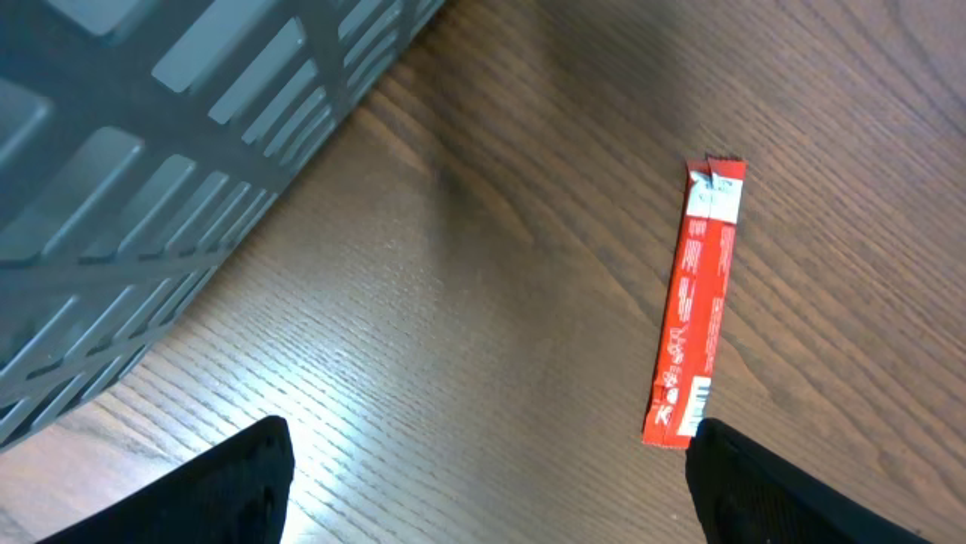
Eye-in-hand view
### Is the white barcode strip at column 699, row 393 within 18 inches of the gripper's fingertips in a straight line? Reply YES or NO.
YES.

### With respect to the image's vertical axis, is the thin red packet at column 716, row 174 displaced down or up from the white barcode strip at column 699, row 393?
Up.

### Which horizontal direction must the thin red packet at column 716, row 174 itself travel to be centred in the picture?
Left.

